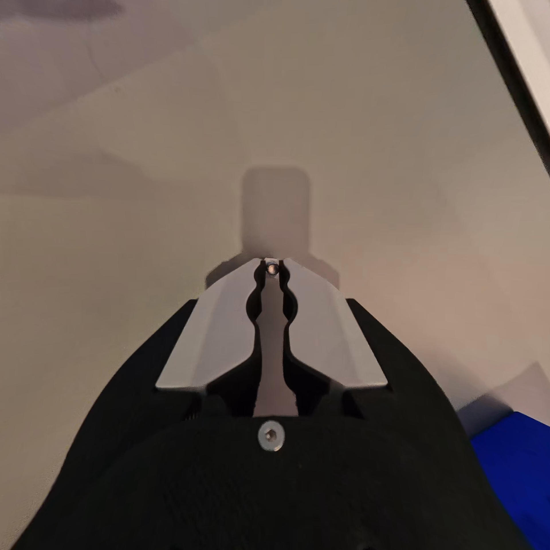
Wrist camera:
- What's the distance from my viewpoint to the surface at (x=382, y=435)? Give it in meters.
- About 0.050 meters.
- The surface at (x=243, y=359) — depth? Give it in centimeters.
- The camera is 7.1 centimeters from the surface at (x=243, y=359).
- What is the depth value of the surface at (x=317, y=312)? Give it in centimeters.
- 8.9 centimeters or so.
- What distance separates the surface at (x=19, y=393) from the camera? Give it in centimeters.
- 15.9 centimeters.
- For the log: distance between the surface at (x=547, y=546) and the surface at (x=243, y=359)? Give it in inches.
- approx 7.4 inches
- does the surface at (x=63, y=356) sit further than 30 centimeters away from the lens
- no
